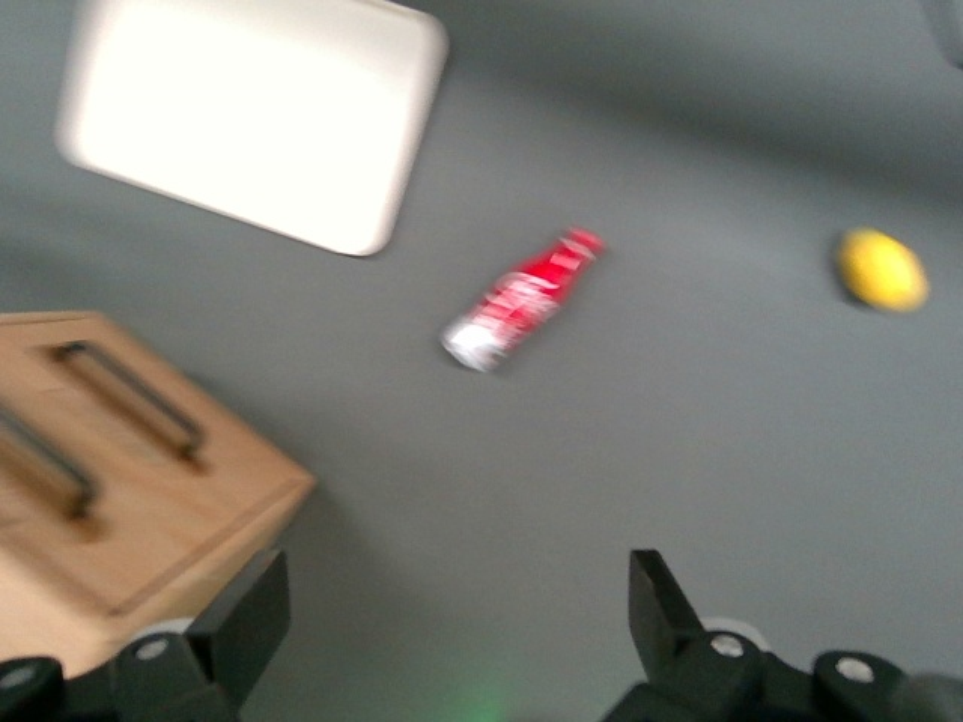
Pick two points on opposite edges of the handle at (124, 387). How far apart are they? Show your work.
True size ≈ 18.2 cm
Opposite edges: (67, 343), (199, 446)
Apparent size = √((199 - 67)² + (446 - 343)²) = 167 px
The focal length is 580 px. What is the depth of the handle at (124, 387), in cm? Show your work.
Depth = focal length × true size / apparent size = 580 × 18.2 / 167 = 63.2 cm
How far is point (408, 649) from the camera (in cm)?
72.1
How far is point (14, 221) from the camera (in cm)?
67.6
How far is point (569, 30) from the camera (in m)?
0.603
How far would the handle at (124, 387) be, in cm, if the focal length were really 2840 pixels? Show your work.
Depth = focal length × true size / apparent size = 2840 × 18.2 / 167 = 309.5 cm
